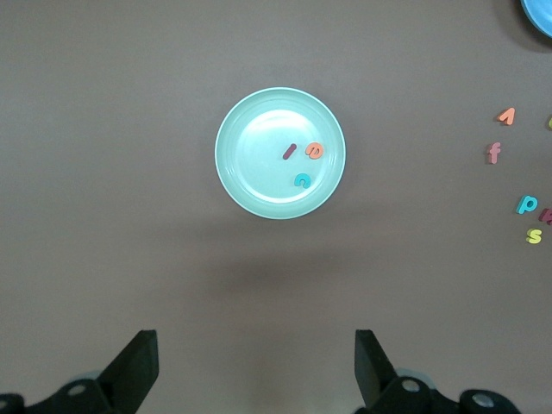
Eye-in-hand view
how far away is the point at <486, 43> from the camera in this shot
Around 50.3cm

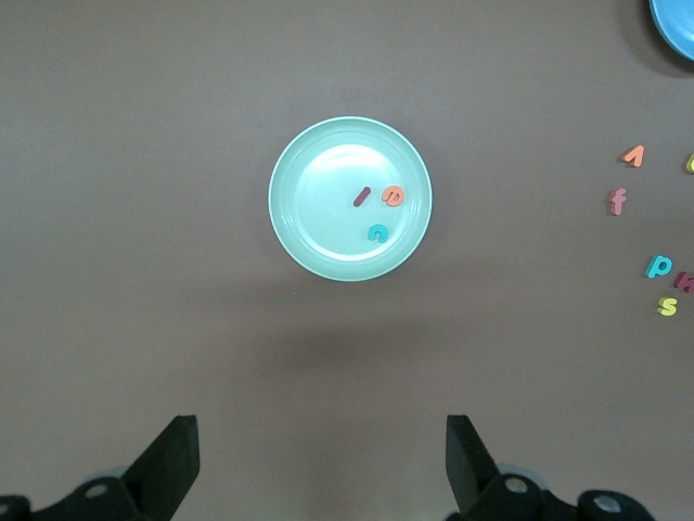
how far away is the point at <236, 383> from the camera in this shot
Around 57.3cm

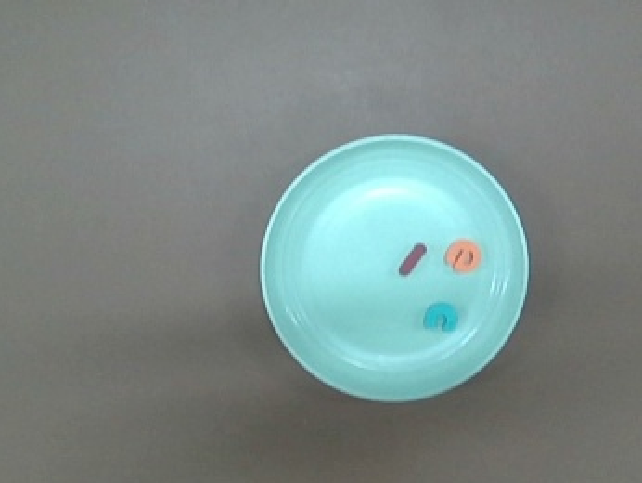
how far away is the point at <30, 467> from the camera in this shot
Around 57.4cm

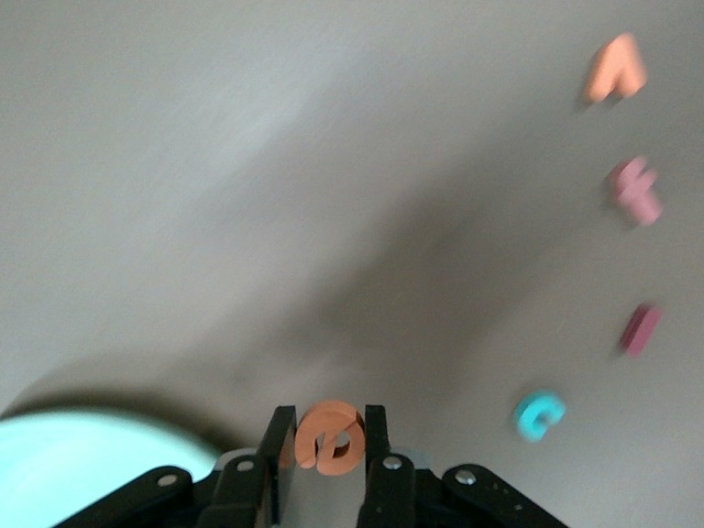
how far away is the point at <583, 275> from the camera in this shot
Around 22.4cm

